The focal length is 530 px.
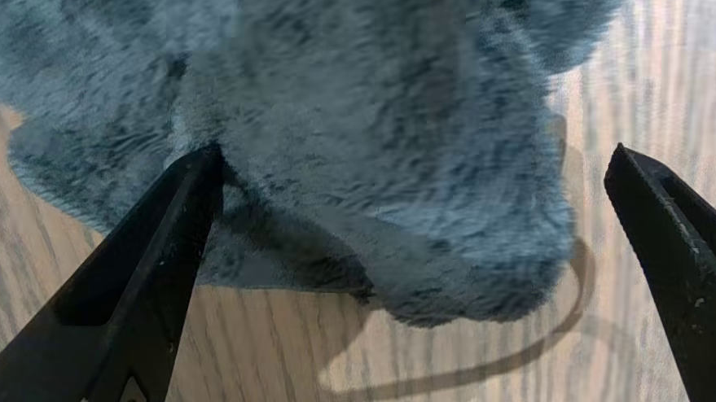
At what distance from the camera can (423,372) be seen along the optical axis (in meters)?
0.174

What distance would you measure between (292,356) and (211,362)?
0.025m

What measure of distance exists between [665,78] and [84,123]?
15.3 centimetres

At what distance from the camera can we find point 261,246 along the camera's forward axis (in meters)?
0.132

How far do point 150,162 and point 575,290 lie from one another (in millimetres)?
133

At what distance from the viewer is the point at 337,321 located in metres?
0.163

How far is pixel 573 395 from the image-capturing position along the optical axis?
18.5 cm

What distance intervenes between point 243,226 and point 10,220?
0.067 m

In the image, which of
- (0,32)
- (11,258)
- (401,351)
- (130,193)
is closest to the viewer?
(0,32)

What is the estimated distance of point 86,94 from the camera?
11.4 centimetres

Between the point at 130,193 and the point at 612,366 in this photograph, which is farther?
the point at 612,366

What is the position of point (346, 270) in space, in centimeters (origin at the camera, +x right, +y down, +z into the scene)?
(-0.3, 1.7, 13.4)

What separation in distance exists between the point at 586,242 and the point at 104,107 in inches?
5.51

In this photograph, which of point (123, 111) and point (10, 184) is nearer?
point (123, 111)

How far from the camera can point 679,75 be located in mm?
145

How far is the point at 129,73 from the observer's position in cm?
11.4

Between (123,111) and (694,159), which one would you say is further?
(694,159)

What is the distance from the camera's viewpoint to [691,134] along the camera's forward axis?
152mm

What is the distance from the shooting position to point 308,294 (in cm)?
15.9

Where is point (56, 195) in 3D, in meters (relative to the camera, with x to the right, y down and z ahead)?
(-0.072, -0.001, 0.126)

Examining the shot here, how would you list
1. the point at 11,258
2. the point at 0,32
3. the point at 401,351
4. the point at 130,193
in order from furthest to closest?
the point at 401,351 → the point at 11,258 → the point at 130,193 → the point at 0,32

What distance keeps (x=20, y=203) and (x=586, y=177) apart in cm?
15.9

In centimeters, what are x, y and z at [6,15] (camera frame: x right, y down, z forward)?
(-7.1, -3.7, 10.4)
